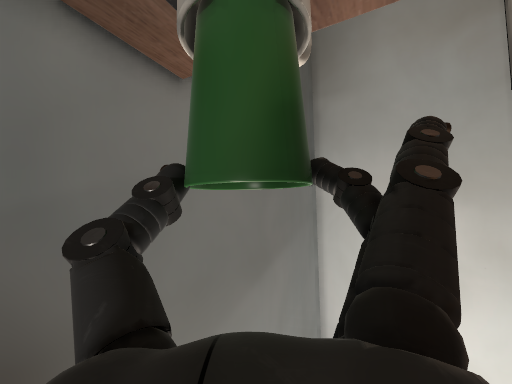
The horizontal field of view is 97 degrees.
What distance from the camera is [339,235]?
1200 mm

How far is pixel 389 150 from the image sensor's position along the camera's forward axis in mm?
1111

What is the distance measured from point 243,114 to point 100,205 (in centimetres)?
24.1

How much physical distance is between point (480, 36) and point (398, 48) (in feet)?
0.987

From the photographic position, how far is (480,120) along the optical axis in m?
0.962

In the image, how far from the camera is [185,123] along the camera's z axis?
0.388m

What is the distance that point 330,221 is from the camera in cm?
122.4

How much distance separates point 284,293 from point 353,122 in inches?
36.34

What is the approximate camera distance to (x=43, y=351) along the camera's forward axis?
21.2 cm

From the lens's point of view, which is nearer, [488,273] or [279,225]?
[279,225]

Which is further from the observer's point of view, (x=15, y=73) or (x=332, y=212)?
(x=332, y=212)

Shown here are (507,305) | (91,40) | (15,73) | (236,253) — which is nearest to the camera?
(15,73)

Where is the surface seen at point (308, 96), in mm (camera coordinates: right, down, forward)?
(279, -507, 1205)

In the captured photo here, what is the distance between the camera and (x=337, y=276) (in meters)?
1.197

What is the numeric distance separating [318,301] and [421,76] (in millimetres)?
1217

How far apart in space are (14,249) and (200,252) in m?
0.245

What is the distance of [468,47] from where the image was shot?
989 millimetres

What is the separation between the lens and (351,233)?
117.4 cm

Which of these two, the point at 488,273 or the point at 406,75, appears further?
the point at 406,75

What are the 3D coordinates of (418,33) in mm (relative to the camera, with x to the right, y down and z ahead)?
(770, -751, 1075)

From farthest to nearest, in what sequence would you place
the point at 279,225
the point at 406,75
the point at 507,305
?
the point at 406,75, the point at 507,305, the point at 279,225

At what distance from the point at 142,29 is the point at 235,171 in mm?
285

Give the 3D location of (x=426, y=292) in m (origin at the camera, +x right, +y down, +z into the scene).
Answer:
(0.031, 0.018, 0.041)
